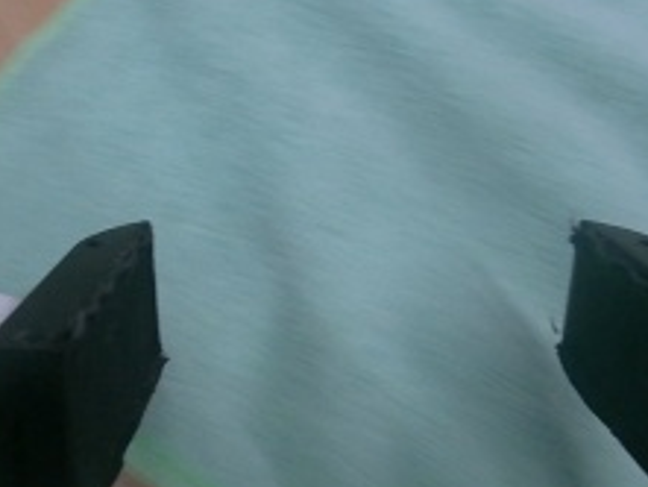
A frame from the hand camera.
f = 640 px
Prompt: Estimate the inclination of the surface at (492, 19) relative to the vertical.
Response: Approx. 90°.

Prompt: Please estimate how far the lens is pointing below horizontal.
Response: Approx. 64°.

